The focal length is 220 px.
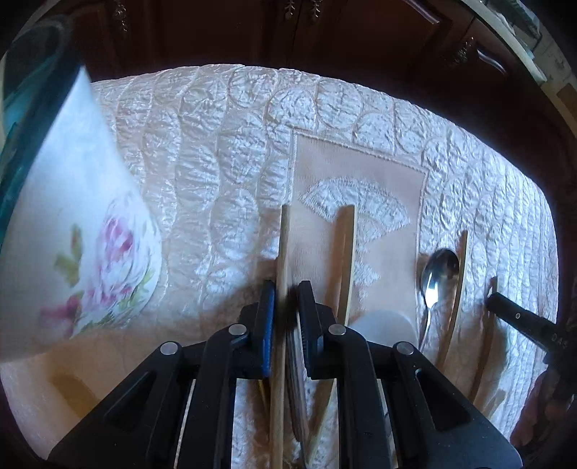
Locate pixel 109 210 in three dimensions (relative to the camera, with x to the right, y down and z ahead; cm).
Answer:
(-5.5, -0.8, 5.3)

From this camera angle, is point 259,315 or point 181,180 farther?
point 181,180

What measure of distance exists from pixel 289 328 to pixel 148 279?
0.081 metres

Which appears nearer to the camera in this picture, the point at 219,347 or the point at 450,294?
the point at 219,347

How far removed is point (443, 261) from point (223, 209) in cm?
15.6

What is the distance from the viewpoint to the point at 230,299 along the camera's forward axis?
11.7 centimetres

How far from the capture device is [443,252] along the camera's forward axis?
13.4 cm

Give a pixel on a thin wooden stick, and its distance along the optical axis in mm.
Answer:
[283, 245], 125 mm

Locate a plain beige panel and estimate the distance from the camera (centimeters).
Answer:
[360,169], 13.3 centimeters

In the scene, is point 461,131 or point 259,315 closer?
point 259,315

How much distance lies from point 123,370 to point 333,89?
0.224 metres

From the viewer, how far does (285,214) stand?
0.131 meters

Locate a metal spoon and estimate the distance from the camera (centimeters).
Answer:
(435, 281), 13.1 centimeters

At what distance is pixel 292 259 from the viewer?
5.01 inches

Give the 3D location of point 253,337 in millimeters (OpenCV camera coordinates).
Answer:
(-12, 38, 75)

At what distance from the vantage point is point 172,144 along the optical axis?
11.9cm

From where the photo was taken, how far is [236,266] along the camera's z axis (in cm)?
12.3

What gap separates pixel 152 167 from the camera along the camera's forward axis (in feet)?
0.400

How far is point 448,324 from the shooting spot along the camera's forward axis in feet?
0.421

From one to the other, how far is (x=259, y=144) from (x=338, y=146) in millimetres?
49
